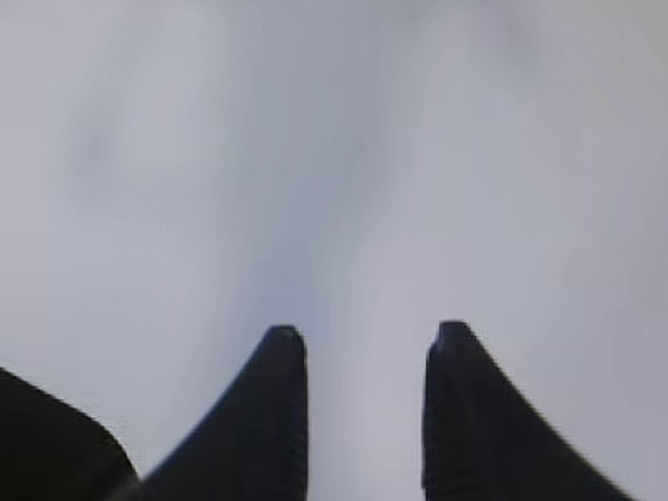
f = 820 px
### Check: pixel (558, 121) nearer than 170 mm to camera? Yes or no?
no

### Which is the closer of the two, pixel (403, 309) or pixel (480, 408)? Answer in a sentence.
Pixel (480, 408) is the nearer one.

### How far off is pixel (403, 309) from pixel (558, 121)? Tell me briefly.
Around 106 mm, point to point.

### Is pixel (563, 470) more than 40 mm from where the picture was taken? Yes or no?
yes

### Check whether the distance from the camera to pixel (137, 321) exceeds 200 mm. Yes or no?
yes

